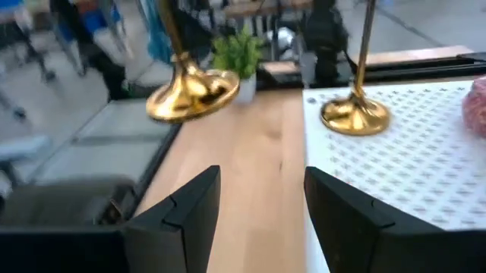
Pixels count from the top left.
I'm aiming for the white perforated rack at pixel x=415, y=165: left or right from here? Tell me briefly. -> Easy: right.
In the photo, does the candle stick holder at pixel x=355, y=116 appear to the left of the hand? -> No.
would 15 cm of forward travel leave the gripper short of the white perforated rack -> No.
Give the along-axis distance from the fingertip plane to the candle stick holder at pixel x=355, y=116. Tell me briefly. -> Approx. 13.1 cm.
